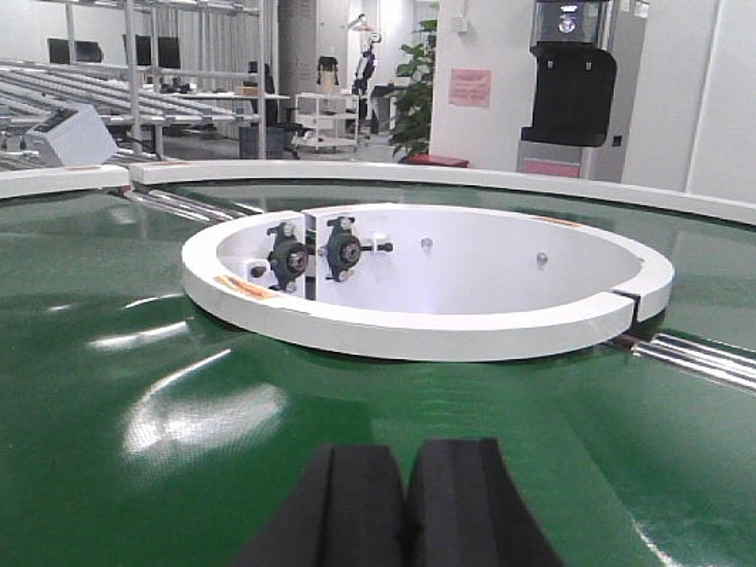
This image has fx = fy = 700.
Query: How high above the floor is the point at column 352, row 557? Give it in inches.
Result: Its height is 7.2 in.
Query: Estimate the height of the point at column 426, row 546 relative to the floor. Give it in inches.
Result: It's 7.3 in up.
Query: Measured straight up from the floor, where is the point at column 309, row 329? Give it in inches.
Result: Its height is 0.9 in.
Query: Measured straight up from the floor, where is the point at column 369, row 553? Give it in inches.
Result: It's 7.2 in up.
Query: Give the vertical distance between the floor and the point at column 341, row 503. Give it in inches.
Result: Its height is 7.2 in.
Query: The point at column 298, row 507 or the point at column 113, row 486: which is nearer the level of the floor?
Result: The point at column 113, row 486 is lower.
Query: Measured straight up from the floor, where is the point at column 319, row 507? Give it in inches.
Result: Its height is 7.2 in.
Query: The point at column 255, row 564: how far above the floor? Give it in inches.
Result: Its height is 7.2 in.
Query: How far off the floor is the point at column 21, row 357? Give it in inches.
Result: It's 0.0 in up.
